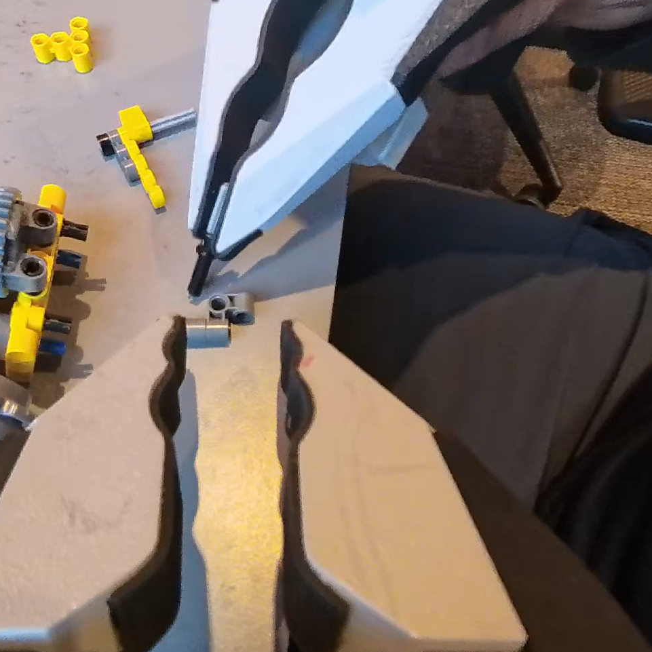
The camera's distance to pixel column 440, row 518 comes out to 8.0cm.
Pixel column 646, row 131 lies at roughly 31.5cm from the camera.
Pixel column 330, row 600 appears at a camera distance of 6.7cm.
